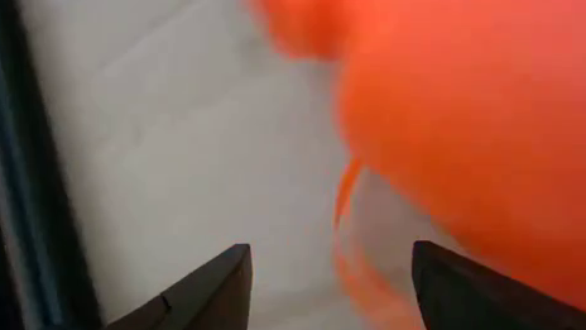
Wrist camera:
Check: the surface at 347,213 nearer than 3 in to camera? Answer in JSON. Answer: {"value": false}
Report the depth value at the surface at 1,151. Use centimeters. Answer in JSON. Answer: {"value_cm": 20}
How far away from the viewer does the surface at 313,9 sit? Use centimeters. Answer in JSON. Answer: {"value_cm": 14}
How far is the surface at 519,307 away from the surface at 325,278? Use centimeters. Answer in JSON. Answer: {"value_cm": 9}
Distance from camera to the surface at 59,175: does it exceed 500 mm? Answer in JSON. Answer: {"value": false}
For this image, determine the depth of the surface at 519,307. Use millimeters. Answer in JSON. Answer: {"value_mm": 66}
